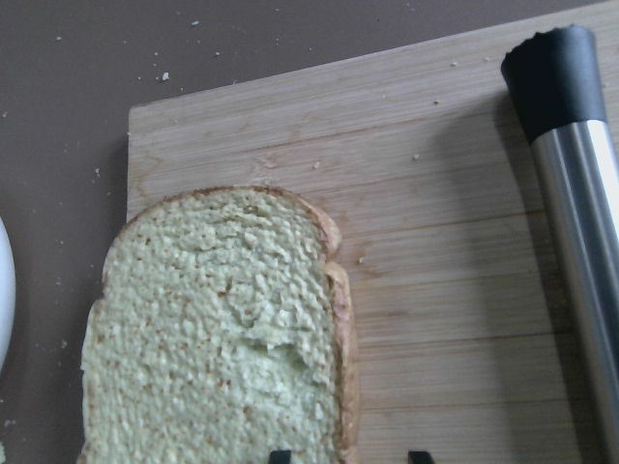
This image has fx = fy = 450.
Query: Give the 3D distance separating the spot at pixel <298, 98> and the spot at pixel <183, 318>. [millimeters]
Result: 114 mm.
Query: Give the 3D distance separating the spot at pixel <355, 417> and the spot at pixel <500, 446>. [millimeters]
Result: 53 mm.
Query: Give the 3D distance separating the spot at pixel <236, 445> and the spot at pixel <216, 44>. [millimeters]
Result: 205 mm.
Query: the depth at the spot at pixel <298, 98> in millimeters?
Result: 213 mm.
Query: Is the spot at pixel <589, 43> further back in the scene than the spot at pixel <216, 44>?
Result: No.
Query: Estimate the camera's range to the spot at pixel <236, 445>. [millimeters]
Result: 163 mm.
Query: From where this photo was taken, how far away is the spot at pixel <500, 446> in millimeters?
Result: 162 mm.
